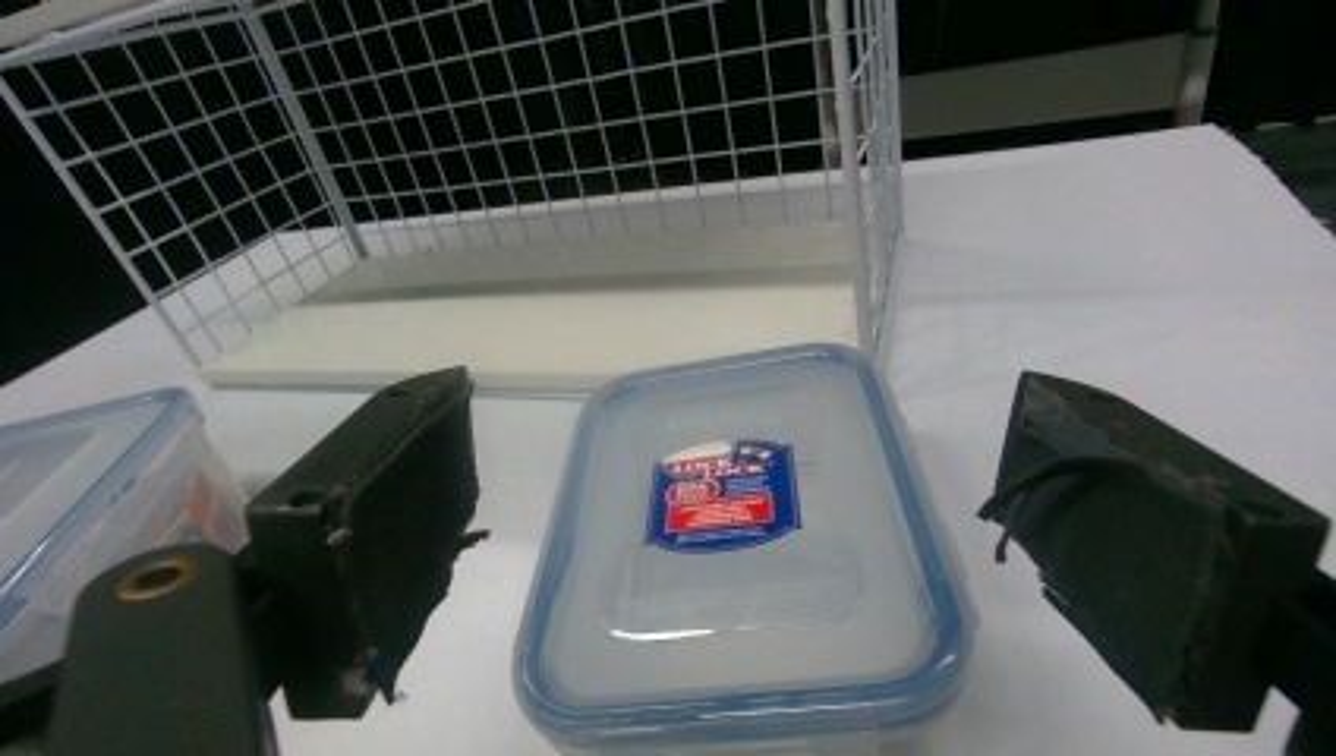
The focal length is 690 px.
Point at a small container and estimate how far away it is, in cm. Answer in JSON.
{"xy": [748, 625], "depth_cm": 13.9}
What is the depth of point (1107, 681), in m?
0.163
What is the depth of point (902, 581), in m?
0.141
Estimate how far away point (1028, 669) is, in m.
0.170
